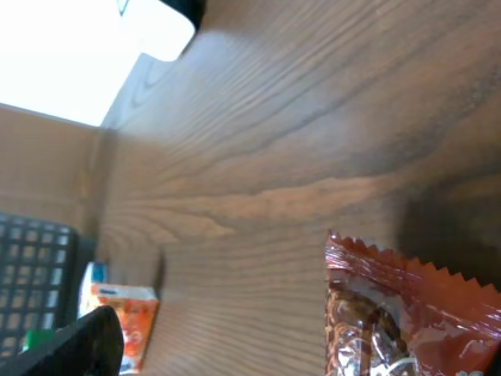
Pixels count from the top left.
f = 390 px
Query: Should the hand be moved left or right to match up with the red Top candy bar seen at (414, 334)? Format: JSON
Result: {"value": "right"}
